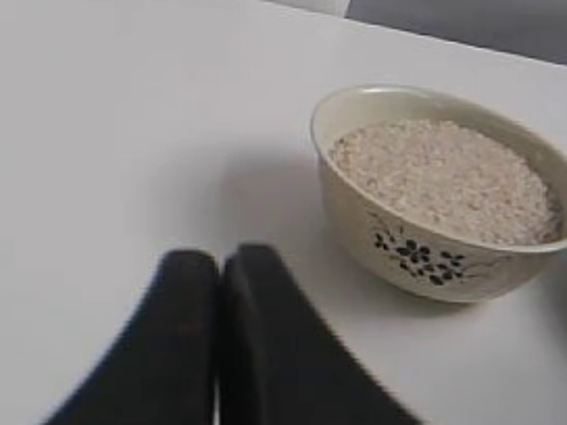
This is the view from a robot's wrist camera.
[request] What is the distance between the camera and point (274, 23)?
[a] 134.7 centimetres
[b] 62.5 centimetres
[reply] b
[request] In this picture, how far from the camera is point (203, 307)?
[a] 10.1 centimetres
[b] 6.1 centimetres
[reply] a
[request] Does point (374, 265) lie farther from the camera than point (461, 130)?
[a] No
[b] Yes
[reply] a
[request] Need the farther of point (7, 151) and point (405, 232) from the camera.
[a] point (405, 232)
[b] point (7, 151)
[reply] b
